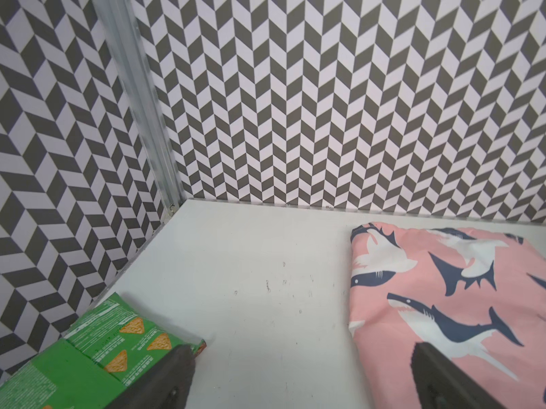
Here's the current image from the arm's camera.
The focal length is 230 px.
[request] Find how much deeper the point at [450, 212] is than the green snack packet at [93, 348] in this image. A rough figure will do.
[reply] 23 centimeters
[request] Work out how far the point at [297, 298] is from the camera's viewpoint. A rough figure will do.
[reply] 29 centimeters
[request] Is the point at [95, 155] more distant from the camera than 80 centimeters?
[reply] No
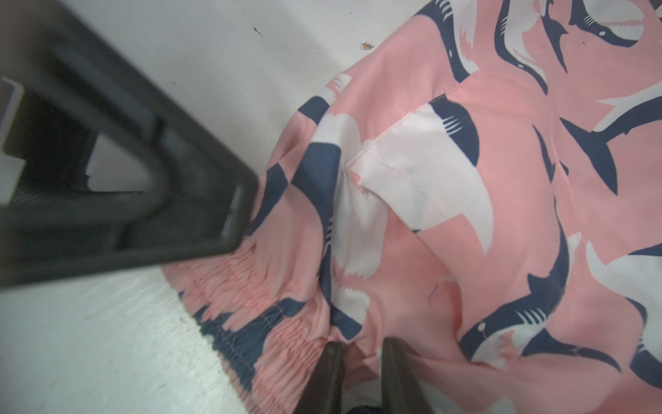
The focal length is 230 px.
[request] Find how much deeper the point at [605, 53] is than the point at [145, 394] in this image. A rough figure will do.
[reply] 9 centimeters
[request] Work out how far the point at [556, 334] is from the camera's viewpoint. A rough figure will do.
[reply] 11 centimeters
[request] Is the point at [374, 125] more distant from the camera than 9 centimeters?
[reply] Yes
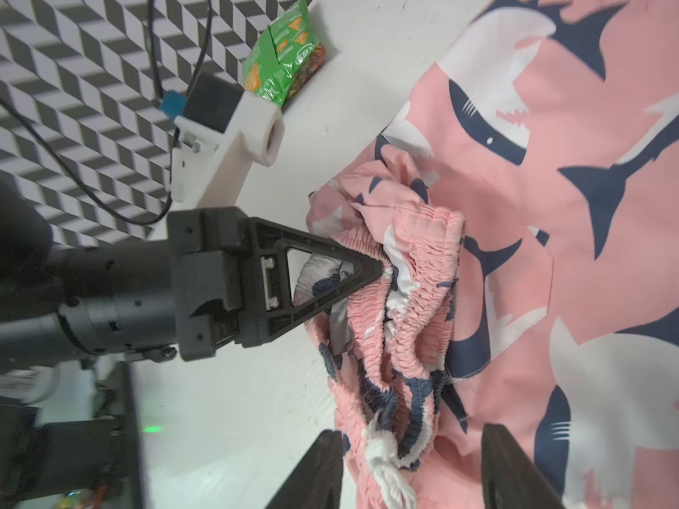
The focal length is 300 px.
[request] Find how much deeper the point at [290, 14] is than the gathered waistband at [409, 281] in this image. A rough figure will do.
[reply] 24 centimeters
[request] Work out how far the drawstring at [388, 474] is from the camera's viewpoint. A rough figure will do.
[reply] 14 centimeters
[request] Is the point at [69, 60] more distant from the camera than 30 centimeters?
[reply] Yes
